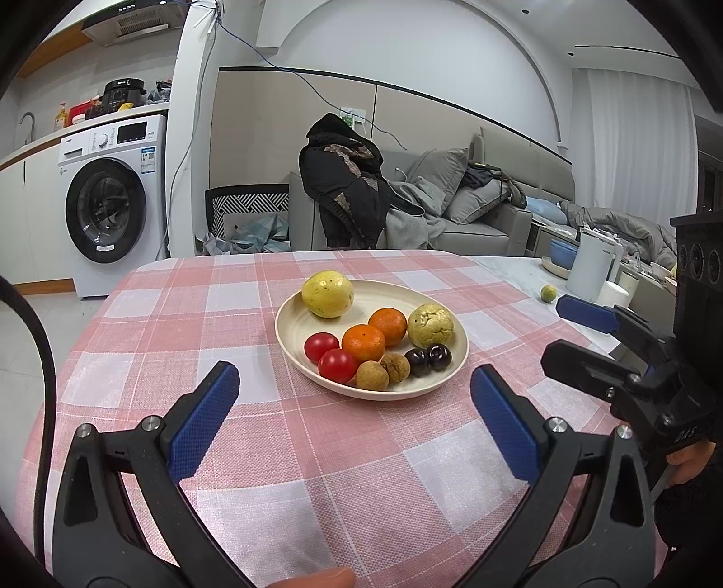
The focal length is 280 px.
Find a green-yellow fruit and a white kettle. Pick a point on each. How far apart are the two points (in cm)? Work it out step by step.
Green-yellow fruit: pixel (327, 292), depth ≈ 28.5 cm
White kettle: pixel (588, 282), depth ≈ 66.4 cm
Difference across the image ≈ 79.2 cm
Depth difference = 66.4 - 28.5 = 37.9 cm
Distance = sqrt(difference across the image^2 + depth difference^2) = sqrt(79.2^2 + 37.9^2) = 87.8 cm
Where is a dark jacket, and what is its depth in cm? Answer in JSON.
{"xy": [340, 164], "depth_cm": 95.7}
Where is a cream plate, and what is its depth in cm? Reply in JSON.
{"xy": [294, 325], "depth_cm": 28.5}
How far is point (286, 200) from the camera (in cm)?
160.1
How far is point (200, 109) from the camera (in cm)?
93.2
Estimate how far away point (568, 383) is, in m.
0.092
